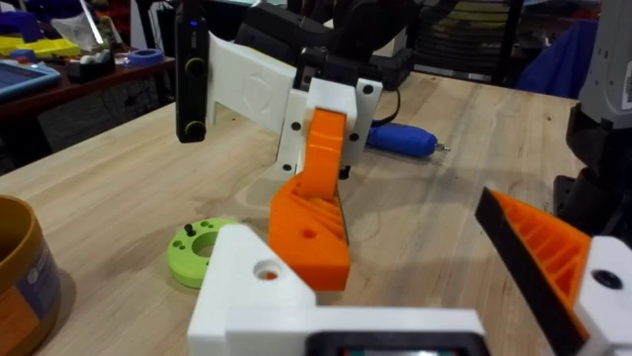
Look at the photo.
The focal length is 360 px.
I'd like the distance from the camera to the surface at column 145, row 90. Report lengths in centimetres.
216.1
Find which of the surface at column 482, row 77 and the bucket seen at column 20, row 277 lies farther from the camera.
surface at column 482, row 77
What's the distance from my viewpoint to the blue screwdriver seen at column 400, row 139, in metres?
0.551
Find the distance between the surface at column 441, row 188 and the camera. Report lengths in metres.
0.500
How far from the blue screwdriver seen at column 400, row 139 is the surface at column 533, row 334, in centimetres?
31.2
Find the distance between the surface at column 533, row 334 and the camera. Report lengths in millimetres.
319
